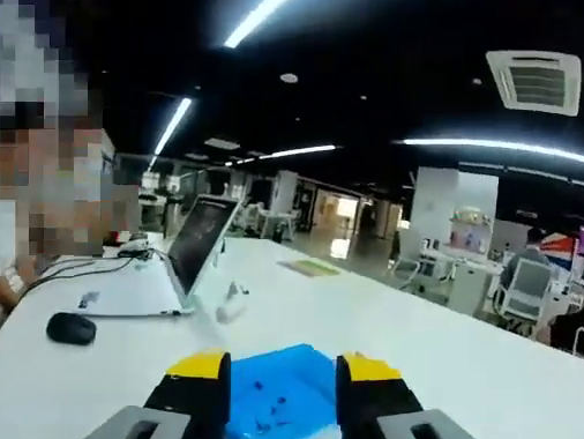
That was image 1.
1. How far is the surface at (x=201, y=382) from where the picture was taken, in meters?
The camera is 0.066m from the surface at (x=201, y=382).
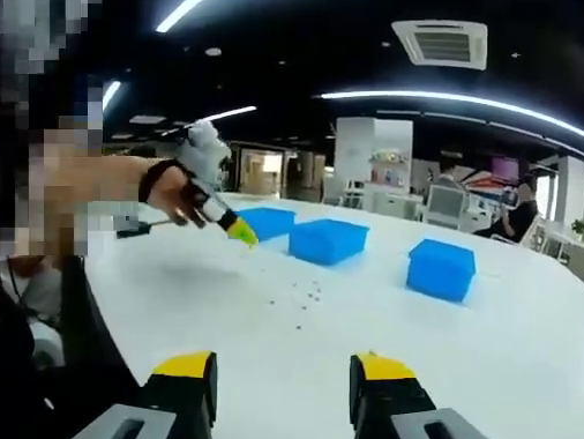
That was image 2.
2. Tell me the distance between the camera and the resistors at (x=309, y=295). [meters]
0.328m or so.
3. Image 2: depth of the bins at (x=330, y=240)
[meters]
I'd say 0.441m.
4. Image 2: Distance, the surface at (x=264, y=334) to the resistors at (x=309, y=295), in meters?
I'd say 0.109m.
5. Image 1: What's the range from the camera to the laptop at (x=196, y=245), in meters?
That's 0.522m.
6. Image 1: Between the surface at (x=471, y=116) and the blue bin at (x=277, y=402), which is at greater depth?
I think the surface at (x=471, y=116).
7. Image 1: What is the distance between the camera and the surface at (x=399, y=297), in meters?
It's roughly 0.772m from the lens.
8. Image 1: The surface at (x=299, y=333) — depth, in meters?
0.457m, roughly.
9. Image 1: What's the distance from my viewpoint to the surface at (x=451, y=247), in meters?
3.141m.
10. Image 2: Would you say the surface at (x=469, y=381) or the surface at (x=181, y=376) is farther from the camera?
The surface at (x=469, y=381), I'd say.
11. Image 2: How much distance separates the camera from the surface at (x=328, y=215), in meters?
It's about 0.999m away.
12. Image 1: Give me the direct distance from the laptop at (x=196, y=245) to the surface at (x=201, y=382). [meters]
0.492m
